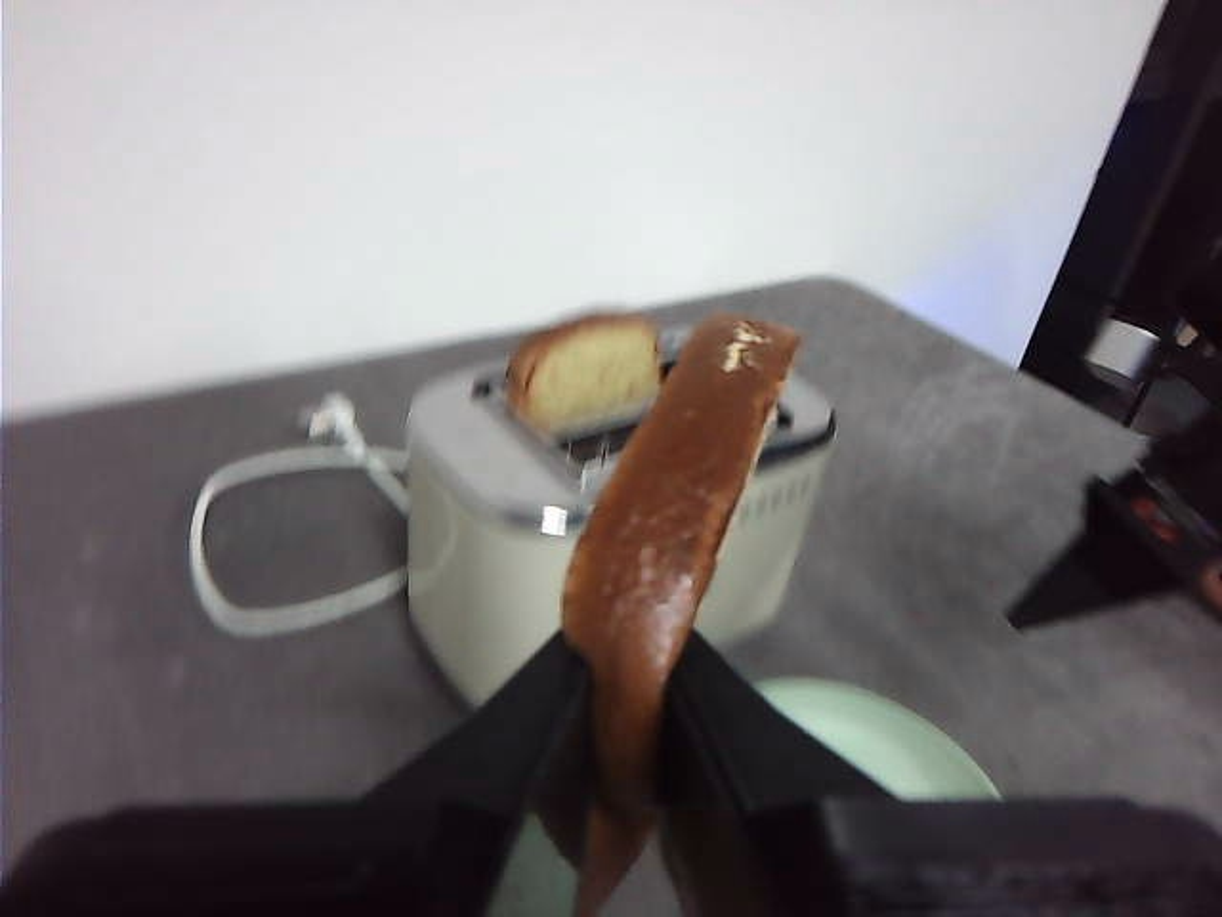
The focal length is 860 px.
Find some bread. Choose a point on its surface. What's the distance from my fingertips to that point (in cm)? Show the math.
Where the fingertips would meet: at (623, 634), depth ≈ 13.3 cm
Bread: at (642, 562), depth ≈ 10.4 cm
Forward = object depth - fingertip depth = 10.4 - 13.3 = -2.9 cm
Right of the fingertips ≈ 0.2 cm
Down from the fingertips ≈ -1.4 cm
Distance = √(forward² + right² + down²) = √((-2.9)² + 0.2² + (-1.4)²) = 3.2 cm
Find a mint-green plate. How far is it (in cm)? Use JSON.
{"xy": [875, 734], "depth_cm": 54.4}
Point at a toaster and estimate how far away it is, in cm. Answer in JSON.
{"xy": [503, 491], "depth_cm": 43.2}
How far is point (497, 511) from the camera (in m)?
0.423
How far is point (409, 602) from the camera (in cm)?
56.8
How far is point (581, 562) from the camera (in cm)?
10.9
